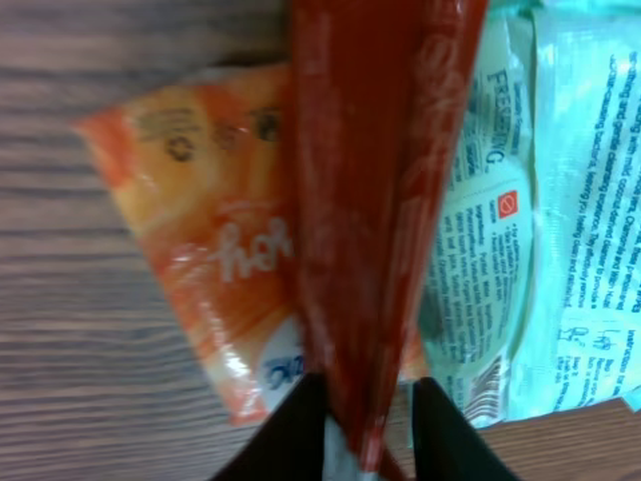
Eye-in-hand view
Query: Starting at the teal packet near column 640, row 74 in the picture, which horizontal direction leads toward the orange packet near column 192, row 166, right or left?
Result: Left
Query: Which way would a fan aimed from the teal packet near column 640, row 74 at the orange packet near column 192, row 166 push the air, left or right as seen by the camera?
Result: Left
